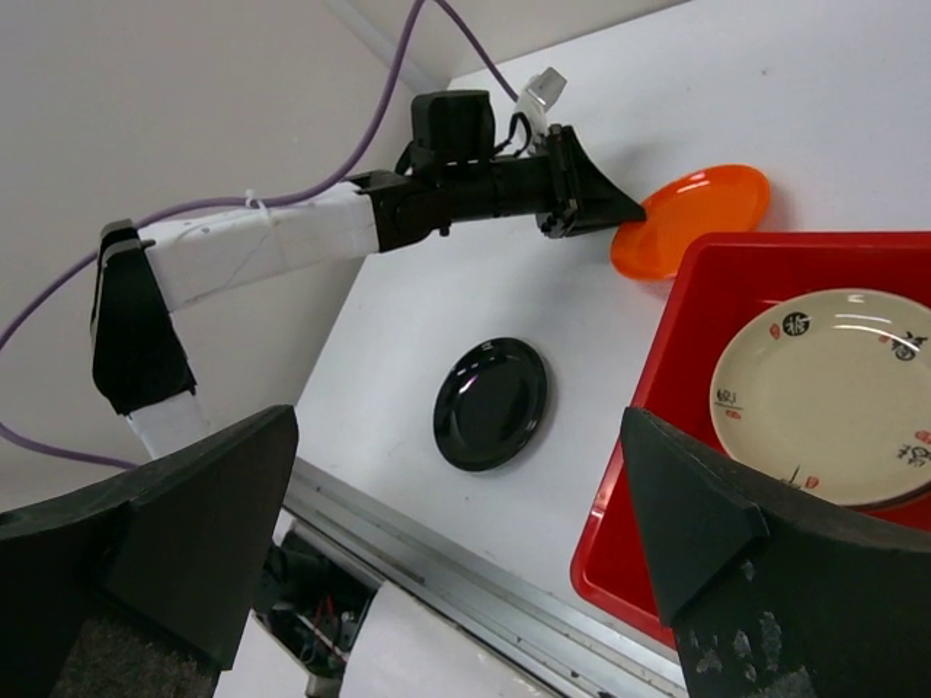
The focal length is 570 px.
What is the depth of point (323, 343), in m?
0.958
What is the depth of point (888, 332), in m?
0.369
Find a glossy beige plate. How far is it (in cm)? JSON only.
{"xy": [822, 384], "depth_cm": 38.4}
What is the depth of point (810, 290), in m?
0.426
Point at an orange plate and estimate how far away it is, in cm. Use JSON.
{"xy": [725, 197], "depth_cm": 53.0}
